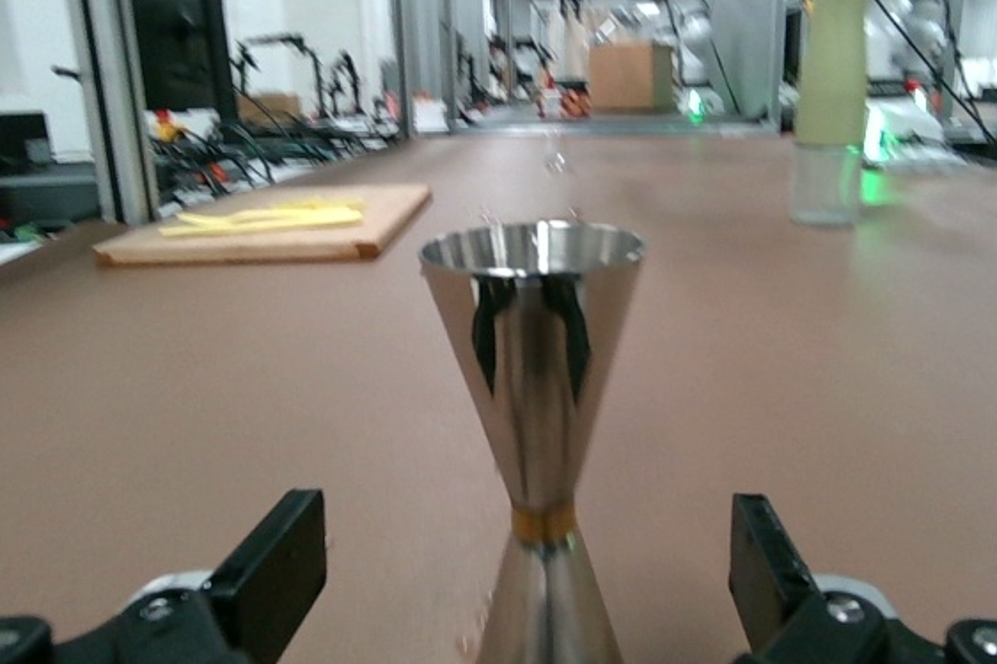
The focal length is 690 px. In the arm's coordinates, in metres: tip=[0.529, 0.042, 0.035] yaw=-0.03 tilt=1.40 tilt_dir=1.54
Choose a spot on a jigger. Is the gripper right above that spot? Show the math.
Jigger: pixel (533, 327)
Where the gripper would land: (532, 532)
Error right in the picture: about 0.004 m
Error up in the picture: about -0.016 m, ignoring height (the point only appears above the landing spot because of the viewpoint)
Picture right, in the arm's axes = (cos(yaw), sin(yaw)) = (cos(-0.03), sin(-0.03)) = (1.000, -0.030)
Picture up, in the arm's axes = (-sin(yaw), cos(yaw)) = (0.030, 1.000)
Move = error right * picture right + error up * picture up = 0.004 * (1.000, -0.030) + (-0.016) * (0.030, 1.000) = (0.004, -0.016) m
Target = tip + move = (0.529, 0.042) + (0.004, -0.016) = (0.533, 0.026) m
Length of the move = sqrt(0.004^2 + (-0.016)^2) = 0.016 m
Lined up (within 0.02 m)? 0.016 < 0.02, so yes
